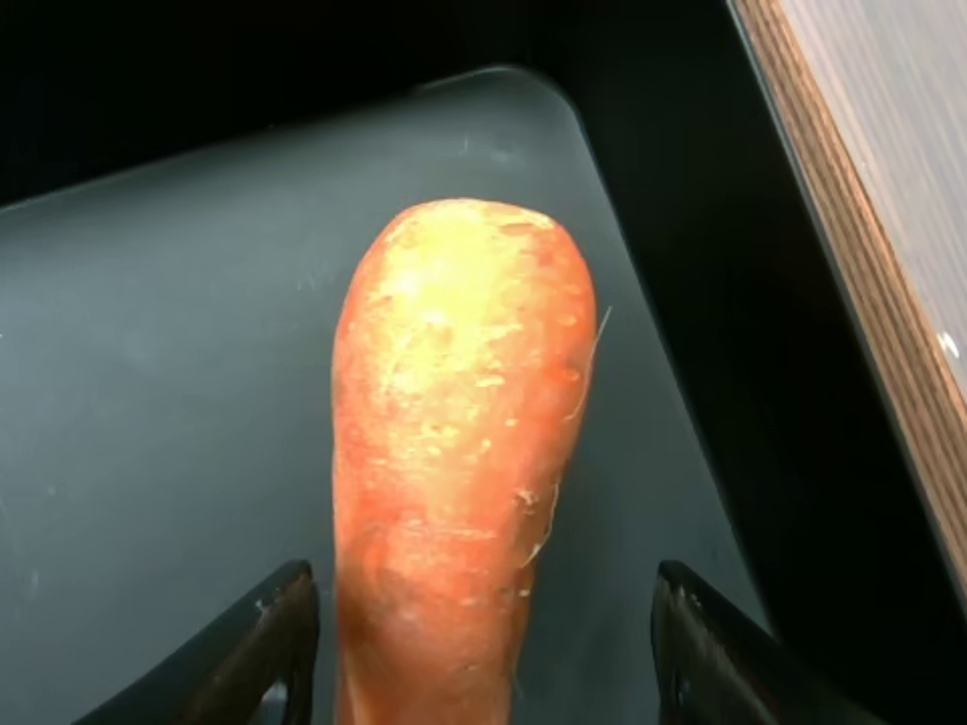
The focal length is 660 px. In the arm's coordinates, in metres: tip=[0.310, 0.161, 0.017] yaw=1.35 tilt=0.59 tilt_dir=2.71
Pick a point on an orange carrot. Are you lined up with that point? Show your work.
Orange carrot: pixel (458, 444)
Going straight down, the gripper lands at: (483, 595)
Offset right in the image ≈ -0.005 m
Offset up in the image ≈ 0.021 m
Image right, in the arm's axes = (cos(yaw), sin(yaw)) = (cos(1.35), sin(1.35)) = (0.219, 0.976)
Image up, in the arm's axes = (-sin(yaw), cos(yaw)) = (-0.976, 0.219)
Move = offset right × image right + offset up × image up = -0.005 × (0.219, 0.976) + 0.021 × (-0.976, 0.219) = (-0.022, 0.000) m
Goal = tip + move = (0.310, 0.161) + (-0.022, 0.000) = (0.288, 0.161) m
Length of the move = √((-0.022)² + 0.000²) = 0.022 m
Lined up (within 0.02 m)? 0.022 ≥ 0.02, so no
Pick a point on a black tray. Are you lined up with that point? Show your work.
Black tray: pixel (87, 403)
Going straight down, the gripper lands at: (483, 595)
Offset right in the image ≈ -0.068 m
Offset up in the image ≈ 0.028 m
Image right, in the arm's axes = (cos(yaw), sin(yaw)) = (cos(1.35), sin(1.35)) = (0.219, 0.976)
Image up, in the arm's axes = (-sin(yaw), cos(yaw)) = (-0.976, 0.219)
Move = offset right × image right + offset up × image up = -0.068 × (0.219, 0.976) + 0.028 × (-0.976, 0.219) = (-0.042, -0.060) m
Goal = tip + move = (0.310, 0.161) + (-0.042, -0.060) = (0.268, 0.101) m
Length of the move = √((-0.042)² + (-0.060)²) = 0.073 m
Lined up (within 0.02 m)? 0.073 ≥ 0.02, so no
